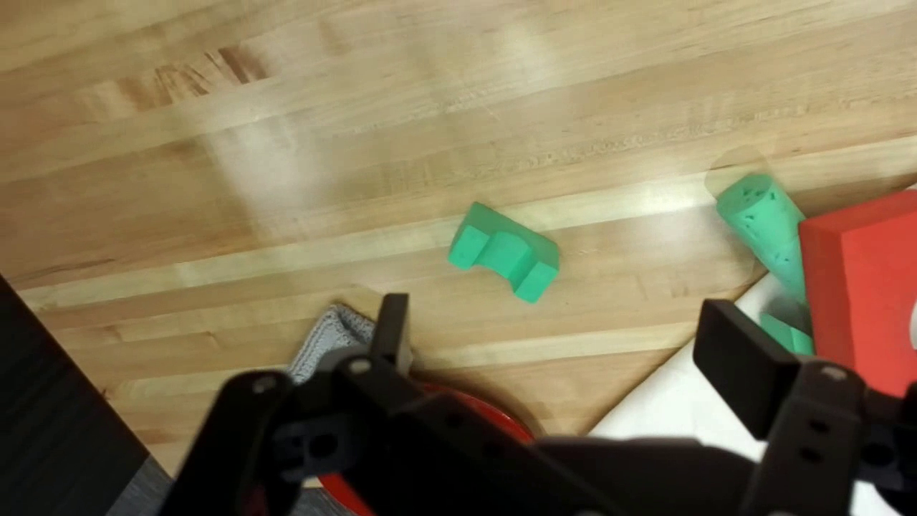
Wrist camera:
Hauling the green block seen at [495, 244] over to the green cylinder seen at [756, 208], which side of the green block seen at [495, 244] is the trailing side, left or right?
left
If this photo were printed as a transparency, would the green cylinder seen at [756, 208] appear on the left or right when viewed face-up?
right
